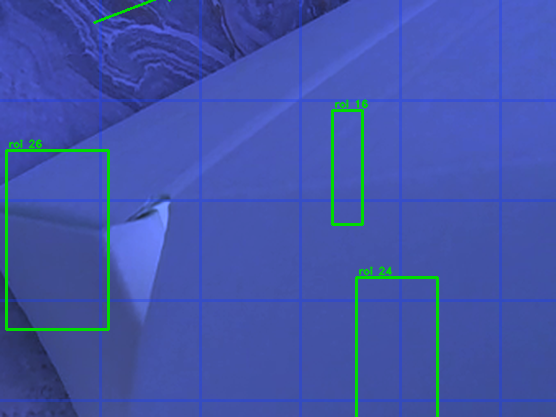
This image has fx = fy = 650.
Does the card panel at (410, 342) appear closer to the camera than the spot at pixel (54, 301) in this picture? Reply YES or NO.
YES

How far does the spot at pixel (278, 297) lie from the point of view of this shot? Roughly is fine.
6 cm

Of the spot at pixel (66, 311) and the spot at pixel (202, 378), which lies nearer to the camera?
the spot at pixel (202, 378)

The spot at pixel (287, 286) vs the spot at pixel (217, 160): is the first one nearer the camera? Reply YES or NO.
YES

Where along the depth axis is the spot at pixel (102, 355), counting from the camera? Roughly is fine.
8 cm

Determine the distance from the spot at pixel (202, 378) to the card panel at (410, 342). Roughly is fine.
2 cm

